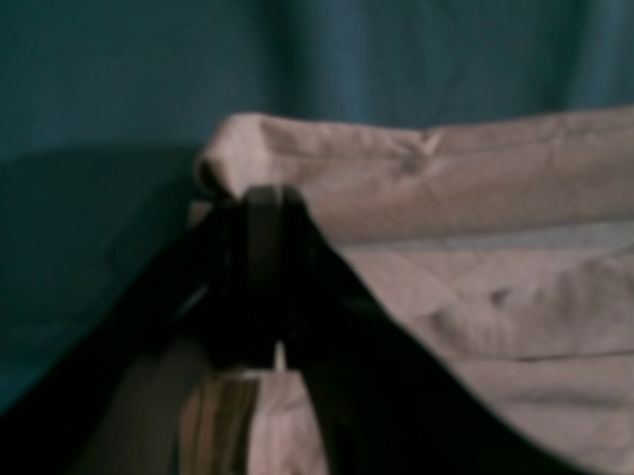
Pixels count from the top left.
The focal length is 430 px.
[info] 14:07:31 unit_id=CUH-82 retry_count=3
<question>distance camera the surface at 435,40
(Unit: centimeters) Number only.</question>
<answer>15.1</answer>
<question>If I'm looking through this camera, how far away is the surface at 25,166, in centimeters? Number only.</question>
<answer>12.0</answer>
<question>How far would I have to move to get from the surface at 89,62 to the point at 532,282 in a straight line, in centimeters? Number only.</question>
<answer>18.4</answer>
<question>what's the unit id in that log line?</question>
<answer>CUH-82</answer>
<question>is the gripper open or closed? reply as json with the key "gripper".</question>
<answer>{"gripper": "closed"}</answer>
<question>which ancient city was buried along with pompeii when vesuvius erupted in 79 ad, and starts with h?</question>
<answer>herculaneum</answer>
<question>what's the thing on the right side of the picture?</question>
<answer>it's a piece of folded, pinkish-brown fabric.</answer>
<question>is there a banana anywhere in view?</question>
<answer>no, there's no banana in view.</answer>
